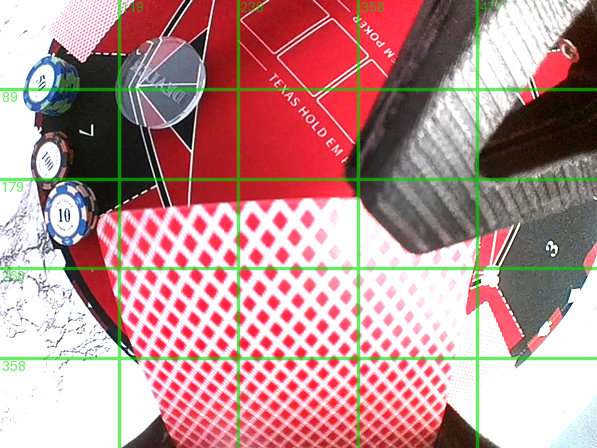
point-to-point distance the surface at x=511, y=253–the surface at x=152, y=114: 259 mm
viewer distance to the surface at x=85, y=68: 167 mm
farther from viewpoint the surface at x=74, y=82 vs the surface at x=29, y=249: the surface at x=29, y=249
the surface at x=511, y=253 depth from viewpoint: 193 mm
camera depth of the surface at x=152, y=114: 169 mm
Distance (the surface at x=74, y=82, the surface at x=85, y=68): 15 mm
